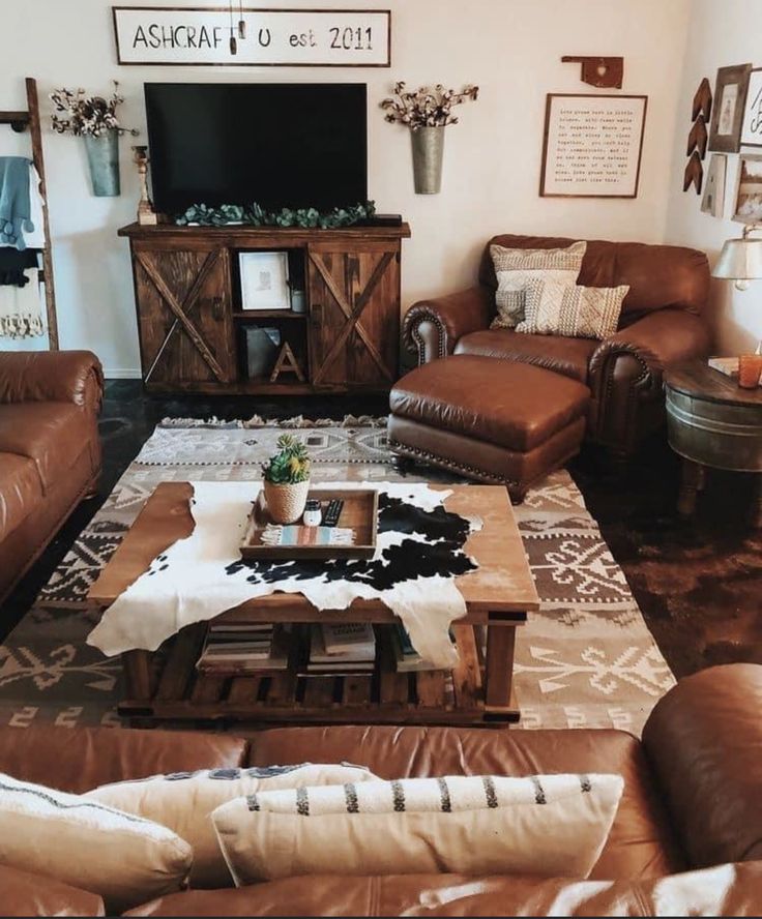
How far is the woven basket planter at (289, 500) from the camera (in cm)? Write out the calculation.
Opposite edges: (263, 493), (308, 493)
Actual span ≈ 12.6 cm
Apparent span = 308 - 263 = 45 px
Focal length ≈ 880 px
Depth = focal length * actual span / apparent span = 880 * 12.6 / 45 = 246.4 cm
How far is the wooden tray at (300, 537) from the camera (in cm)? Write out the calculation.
Opposite edges: (247, 526), (377, 525)
Actual span ≈ 36.0 cm
Apparent span = sqrt((377 - 247)^2 + (526 - 525)^2) = 130 px
Depth = focal length * actual span / apparent span = 880 * 36.0 / 130 = 243.7 cm
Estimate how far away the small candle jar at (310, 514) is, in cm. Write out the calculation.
Opposite edges: (312, 499), (312, 527)
Actual span ≈ 8.0 cm
Apparent span = 527 - 499 = 28 px
Depth = focal length * actual span / apparent span = 880 * 8.0 / 28 = 251.4 cm
